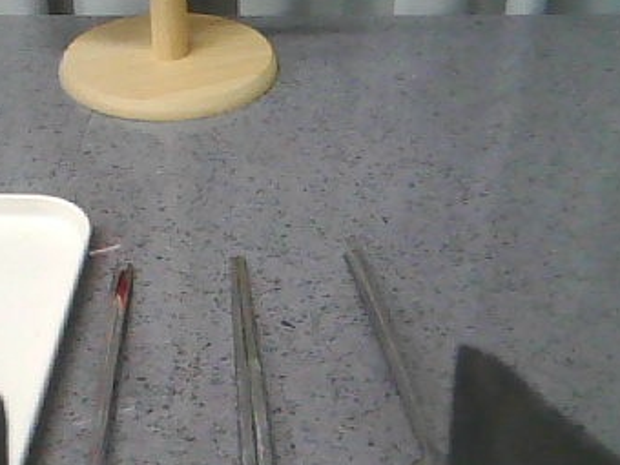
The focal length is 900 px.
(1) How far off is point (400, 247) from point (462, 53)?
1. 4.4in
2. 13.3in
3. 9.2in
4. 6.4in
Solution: 3.
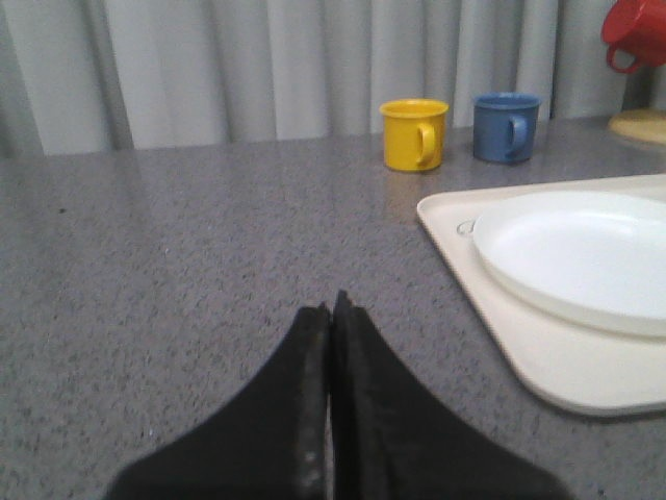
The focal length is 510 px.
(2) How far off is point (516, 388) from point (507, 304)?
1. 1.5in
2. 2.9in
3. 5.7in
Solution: 2.
